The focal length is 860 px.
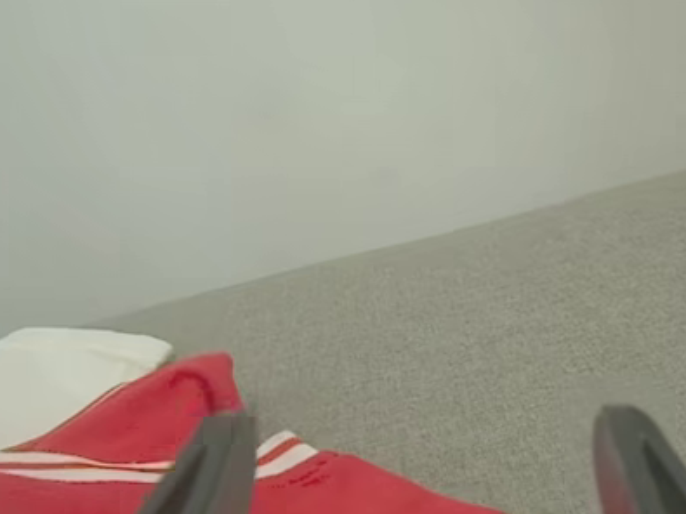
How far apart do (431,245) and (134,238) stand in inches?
10.44

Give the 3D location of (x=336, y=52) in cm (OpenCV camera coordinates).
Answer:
(-0.1, -13.1, 59.2)

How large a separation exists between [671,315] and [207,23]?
379 millimetres

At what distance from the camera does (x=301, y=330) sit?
1.243 ft

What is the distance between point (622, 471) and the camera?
91 mm

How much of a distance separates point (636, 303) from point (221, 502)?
267mm

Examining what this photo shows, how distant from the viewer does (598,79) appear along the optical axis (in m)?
0.596

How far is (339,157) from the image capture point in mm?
613

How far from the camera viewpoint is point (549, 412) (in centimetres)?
27.4

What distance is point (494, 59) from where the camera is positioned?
0.593 m

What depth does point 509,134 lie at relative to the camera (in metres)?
0.609

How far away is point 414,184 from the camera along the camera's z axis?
62.0 centimetres

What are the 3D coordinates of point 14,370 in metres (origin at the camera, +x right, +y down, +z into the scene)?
(-0.137, 0.049, 0.376)

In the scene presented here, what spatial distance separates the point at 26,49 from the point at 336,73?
19.2 cm

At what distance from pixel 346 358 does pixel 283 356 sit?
0.100ft

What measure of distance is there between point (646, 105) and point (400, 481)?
1.445 ft

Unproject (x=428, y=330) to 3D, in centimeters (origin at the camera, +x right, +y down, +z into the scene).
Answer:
(3.6, 3.0, 34.9)

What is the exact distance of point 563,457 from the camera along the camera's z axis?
25.2cm
